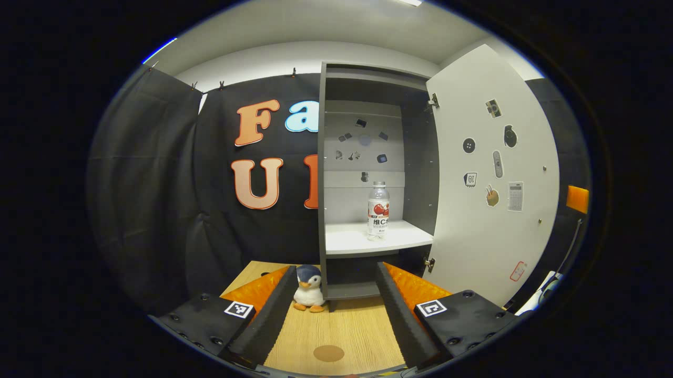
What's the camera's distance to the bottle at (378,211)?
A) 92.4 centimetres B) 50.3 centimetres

B

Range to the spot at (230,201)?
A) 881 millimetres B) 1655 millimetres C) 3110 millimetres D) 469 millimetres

A

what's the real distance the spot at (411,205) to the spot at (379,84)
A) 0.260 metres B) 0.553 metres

B

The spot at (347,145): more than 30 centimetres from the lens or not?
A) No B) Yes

B

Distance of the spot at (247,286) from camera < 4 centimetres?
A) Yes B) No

B

